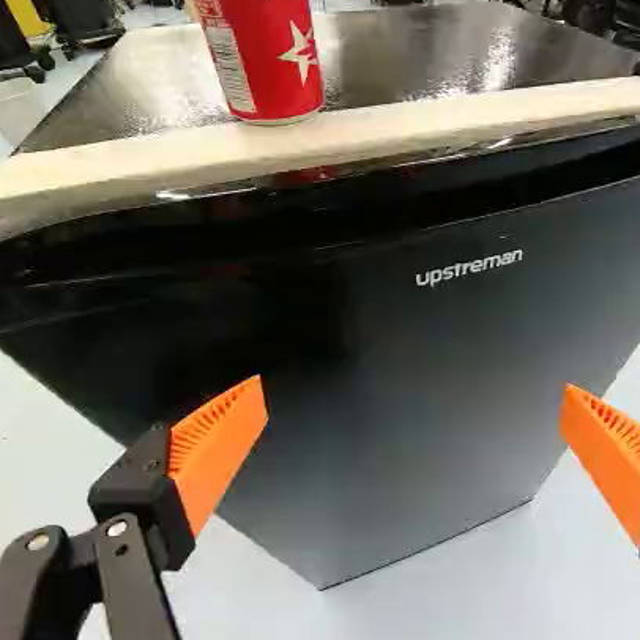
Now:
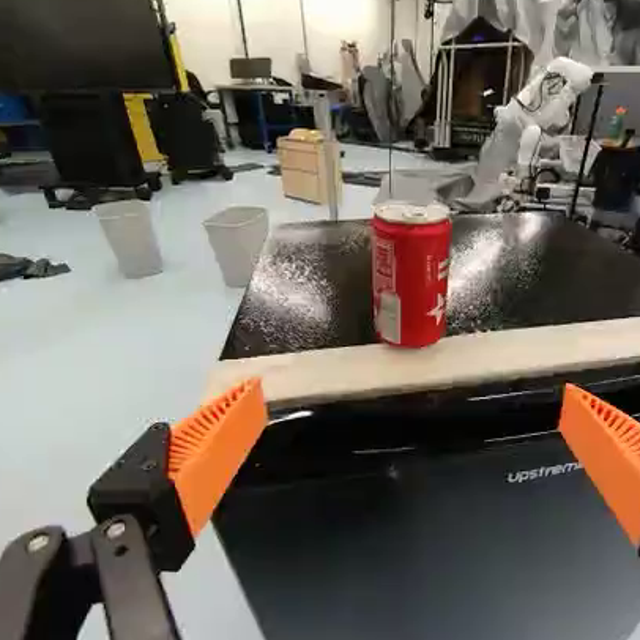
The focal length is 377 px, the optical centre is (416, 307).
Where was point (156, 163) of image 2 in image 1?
[43, 35]
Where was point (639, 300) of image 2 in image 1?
[582, 69]
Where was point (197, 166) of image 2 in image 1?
[92, 32]
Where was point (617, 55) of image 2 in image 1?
out of view
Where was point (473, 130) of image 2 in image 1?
out of view
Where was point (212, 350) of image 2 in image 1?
hidden
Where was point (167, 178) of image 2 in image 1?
[60, 53]
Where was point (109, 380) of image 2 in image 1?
hidden
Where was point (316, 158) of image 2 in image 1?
hidden
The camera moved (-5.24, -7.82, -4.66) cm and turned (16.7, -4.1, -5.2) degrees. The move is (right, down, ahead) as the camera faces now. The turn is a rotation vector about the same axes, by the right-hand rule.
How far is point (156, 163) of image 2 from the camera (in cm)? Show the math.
In image 1: (43, 35)
Lens distortion: too large to triangulate
Depth ≈ 444.3 cm
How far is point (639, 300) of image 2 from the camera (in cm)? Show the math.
In image 1: (582, 69)
Lens distortion: small
With the camera's turn undone = (582, 69) rotated by (-16.7, 4.1, 5.2) degrees = (608, 212)
Shift in y = 212 - 300 = -88 px
Pixels from centre = 212 - 307 = -95 px
Depth = (focal length × move down - pixels from centre × move ahead) / shift = (377 × (-7.82) - (-95) × (-4.66)) / (-88) = (-2948.14 - 442.7) / (-88) = -3390.84 / (-88) = 38.5 cm
